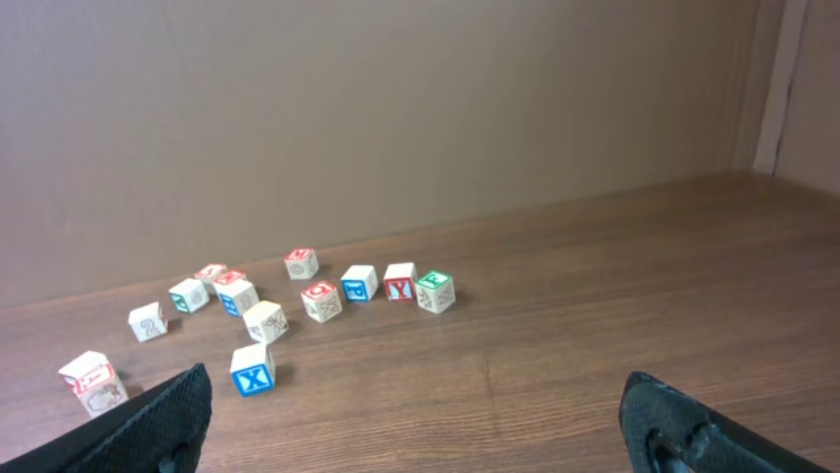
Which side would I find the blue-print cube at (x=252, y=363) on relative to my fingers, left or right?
Pretty sure it's left.
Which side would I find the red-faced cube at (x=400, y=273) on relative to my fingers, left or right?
Pretty sure it's left.
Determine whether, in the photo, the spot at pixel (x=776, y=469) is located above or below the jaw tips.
In the photo, the spot at pixel (x=776, y=469) is below the jaw tips.
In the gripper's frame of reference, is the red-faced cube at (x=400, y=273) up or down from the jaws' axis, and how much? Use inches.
The TCP, moving up or down in the tool frame to center on the red-faced cube at (x=400, y=273), needs to go 6.3 inches down.
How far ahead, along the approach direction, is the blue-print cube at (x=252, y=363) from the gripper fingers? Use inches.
The blue-print cube at (x=252, y=363) is 8.5 inches ahead.
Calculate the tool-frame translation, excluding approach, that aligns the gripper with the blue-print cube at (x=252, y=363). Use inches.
The gripper should go 5.6 inches left and 7.1 inches down.
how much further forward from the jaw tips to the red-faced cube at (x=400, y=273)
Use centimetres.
Close to 33.3 centimetres.
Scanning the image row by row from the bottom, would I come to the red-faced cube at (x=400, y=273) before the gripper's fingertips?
No.
